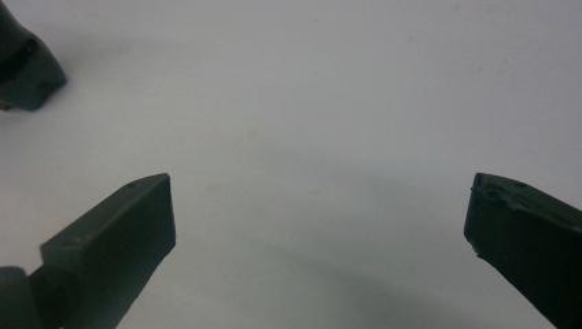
### Say how far the bottle at (28, 71) is from pixel (467, 247).
Options: 29.9 cm | 143.2 cm | 13.7 cm | 65.5 cm
29.9 cm

### I wonder if pixel (343, 18) is further away from the camera than pixel (467, 247).
Options: Yes | No
Yes

### Checking: how far is the bottle at (28, 71) from my camera right now?
Options: 21.2 cm | 30.9 cm | 45.2 cm
21.2 cm

### Would pixel (334, 294) be more than 19 cm from the camera in this shot?
Options: No | Yes
No

### What distance separates pixel (169, 51) from the camera?
Options: 51.7 cm | 24.4 cm
24.4 cm

### Report the point-to-point distance between pixel (169, 51) and pixel (283, 48).
Options: 5.9 cm | 9.6 cm
9.6 cm

### is pixel (240, 115) closer than 25 cm to the camera
Options: No | Yes
Yes

### Given pixel (247, 130) and pixel (283, 48), return the one farther from the camera.
Options: pixel (247, 130) | pixel (283, 48)
pixel (283, 48)

